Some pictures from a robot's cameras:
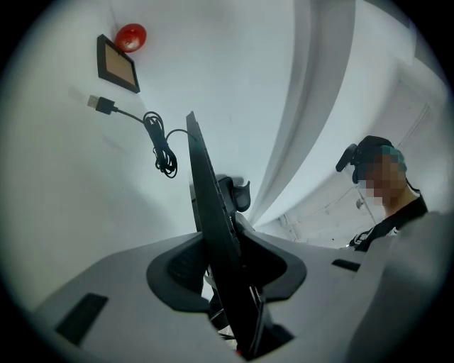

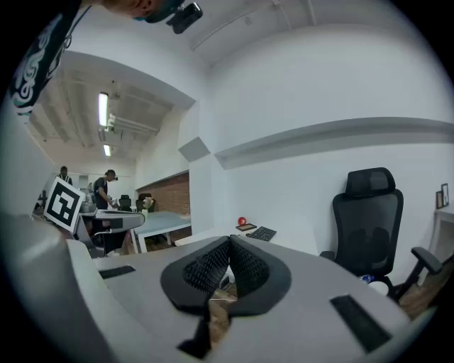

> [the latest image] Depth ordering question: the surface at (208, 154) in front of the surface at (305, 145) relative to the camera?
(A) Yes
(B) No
B
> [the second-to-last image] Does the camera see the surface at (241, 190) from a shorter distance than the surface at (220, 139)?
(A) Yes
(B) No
B
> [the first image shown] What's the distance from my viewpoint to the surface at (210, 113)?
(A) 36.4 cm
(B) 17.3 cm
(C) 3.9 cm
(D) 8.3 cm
A
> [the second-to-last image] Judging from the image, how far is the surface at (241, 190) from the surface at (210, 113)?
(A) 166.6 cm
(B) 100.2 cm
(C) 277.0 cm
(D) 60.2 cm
D
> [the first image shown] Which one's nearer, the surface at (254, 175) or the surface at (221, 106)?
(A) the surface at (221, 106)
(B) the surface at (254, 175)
A
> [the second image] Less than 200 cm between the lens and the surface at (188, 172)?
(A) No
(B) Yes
B
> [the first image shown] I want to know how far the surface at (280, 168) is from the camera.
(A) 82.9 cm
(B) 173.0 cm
A
